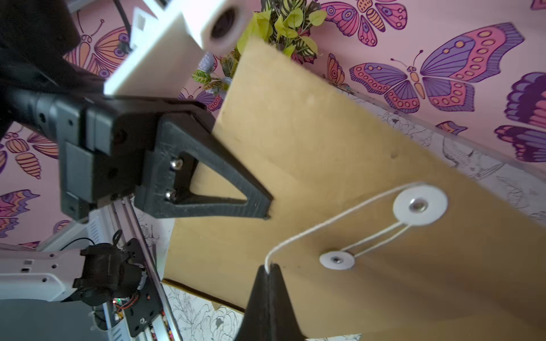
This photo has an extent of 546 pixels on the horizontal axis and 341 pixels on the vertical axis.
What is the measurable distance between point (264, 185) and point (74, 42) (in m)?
0.152

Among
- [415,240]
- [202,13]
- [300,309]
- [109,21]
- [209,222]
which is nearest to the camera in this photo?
[202,13]

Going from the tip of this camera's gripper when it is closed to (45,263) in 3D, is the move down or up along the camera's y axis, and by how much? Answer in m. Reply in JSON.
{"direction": "down", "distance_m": 0.091}

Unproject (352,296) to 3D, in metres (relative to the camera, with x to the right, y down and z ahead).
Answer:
(0.073, 0.105, 0.166)

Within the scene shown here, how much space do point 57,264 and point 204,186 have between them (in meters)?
0.373

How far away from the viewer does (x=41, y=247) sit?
56.1 cm

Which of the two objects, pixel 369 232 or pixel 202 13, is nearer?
pixel 202 13

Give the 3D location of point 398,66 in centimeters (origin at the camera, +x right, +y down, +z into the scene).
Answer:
(32.6, -23.5, 47.9)

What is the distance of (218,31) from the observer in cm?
11.0

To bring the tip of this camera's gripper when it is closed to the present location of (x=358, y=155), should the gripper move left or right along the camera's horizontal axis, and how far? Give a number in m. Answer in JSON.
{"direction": "right", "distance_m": 0.047}

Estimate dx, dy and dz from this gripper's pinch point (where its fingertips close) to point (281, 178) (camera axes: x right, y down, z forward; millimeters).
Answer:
(7, -44, 22)

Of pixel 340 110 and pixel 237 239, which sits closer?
pixel 340 110

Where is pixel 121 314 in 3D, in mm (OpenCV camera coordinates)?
(-319, 299, 415)

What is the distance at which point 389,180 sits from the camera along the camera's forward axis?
0.104 metres

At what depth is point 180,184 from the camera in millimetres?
125

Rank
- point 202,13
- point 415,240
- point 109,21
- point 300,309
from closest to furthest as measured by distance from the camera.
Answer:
point 202,13 < point 415,240 < point 300,309 < point 109,21

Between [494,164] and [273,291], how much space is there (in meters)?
0.582

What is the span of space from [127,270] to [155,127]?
0.444 m

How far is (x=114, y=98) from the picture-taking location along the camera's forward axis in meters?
0.097

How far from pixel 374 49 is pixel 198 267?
600mm

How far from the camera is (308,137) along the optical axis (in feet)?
0.342

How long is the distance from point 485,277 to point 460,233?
0.043m

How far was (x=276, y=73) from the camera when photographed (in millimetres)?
98

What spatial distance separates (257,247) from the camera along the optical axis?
0.504 feet

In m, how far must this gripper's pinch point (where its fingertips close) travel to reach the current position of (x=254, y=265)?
0.082

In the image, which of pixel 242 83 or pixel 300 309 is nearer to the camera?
pixel 242 83

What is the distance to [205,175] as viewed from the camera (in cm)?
12.8
